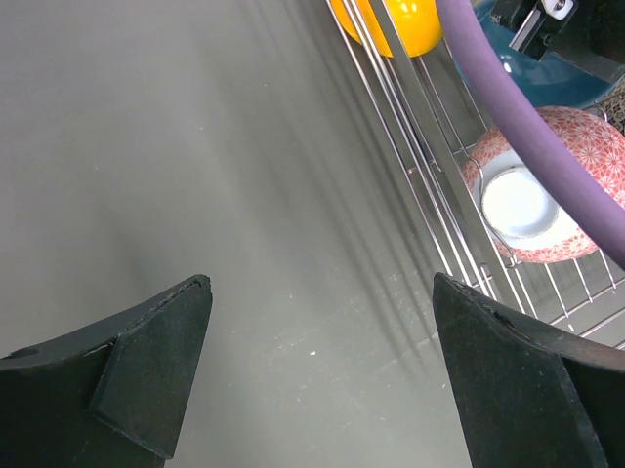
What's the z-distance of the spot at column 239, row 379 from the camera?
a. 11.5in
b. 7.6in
a
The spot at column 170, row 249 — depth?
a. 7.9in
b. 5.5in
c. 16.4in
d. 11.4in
d
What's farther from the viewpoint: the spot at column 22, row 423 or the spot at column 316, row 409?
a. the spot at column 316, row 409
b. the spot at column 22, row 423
a
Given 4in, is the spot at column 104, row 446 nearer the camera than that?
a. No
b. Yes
b
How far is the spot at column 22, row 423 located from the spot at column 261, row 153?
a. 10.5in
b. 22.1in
a
